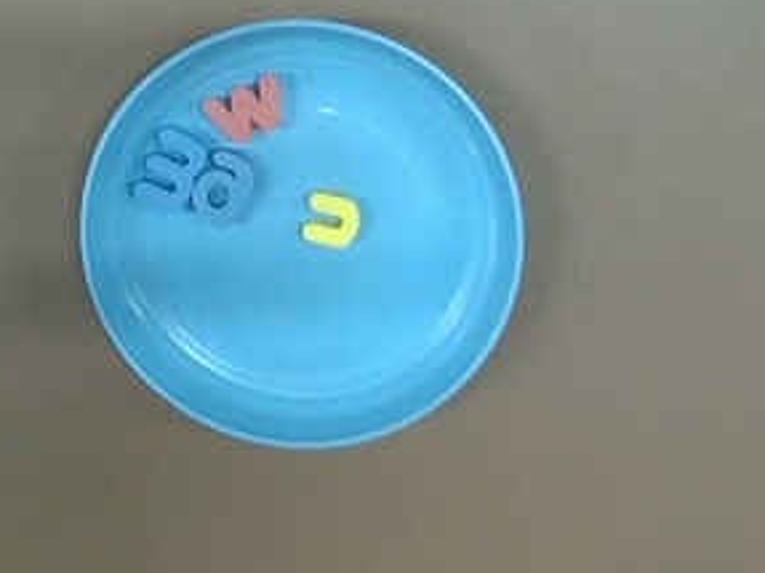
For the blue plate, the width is 19.7 centimetres.
